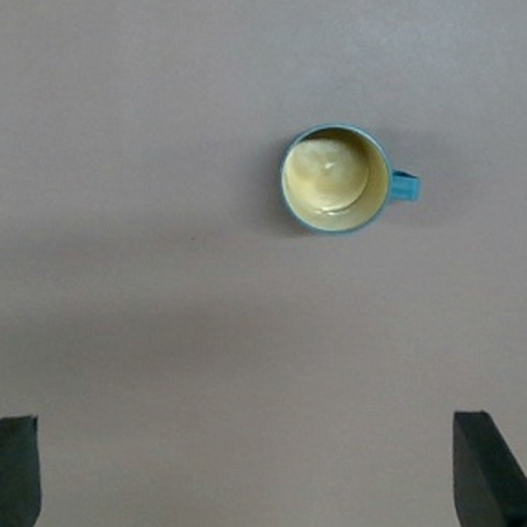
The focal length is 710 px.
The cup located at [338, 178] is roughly 3.6 inches across.
